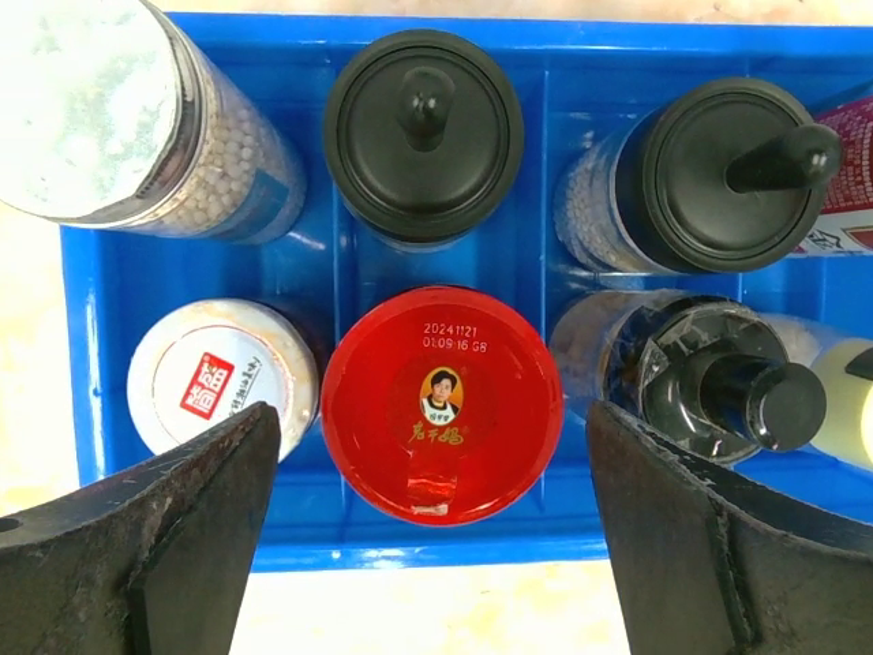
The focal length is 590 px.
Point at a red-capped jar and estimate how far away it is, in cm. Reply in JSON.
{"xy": [441, 382], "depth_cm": 16.1}
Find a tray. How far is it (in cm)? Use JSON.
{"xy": [598, 71], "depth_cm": 22.8}
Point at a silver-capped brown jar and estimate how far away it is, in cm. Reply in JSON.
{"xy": [100, 126], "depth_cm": 13.2}
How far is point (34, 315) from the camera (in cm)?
28.6
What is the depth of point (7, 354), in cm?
28.7
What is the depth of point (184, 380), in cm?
19.4
